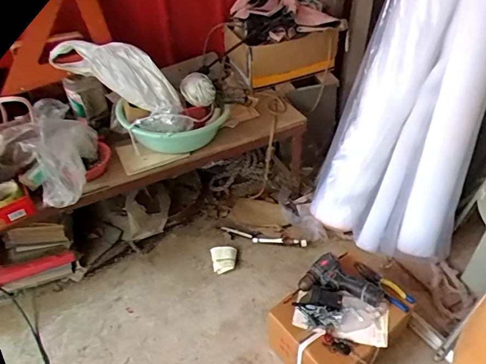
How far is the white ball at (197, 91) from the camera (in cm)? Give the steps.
Endpoints: (179, 89), (215, 89)
Physical size ~ 11.6 cm
Size in pixels = 215 - 179 = 36 px
Focal length ~ 410 px
Distance from the camera = focal length * physical size / size in pixels = 410 * 11.6 / 36 = 132.1 cm
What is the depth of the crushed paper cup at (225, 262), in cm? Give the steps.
Endpoints: (222, 246), (222, 274)
Physical size ~ 9.9 cm
Size in pixels = 274 - 246 = 28 px
Distance from the camera = focal length * physical size / size in pixels = 410 * 9.9 / 28 = 145.0 cm
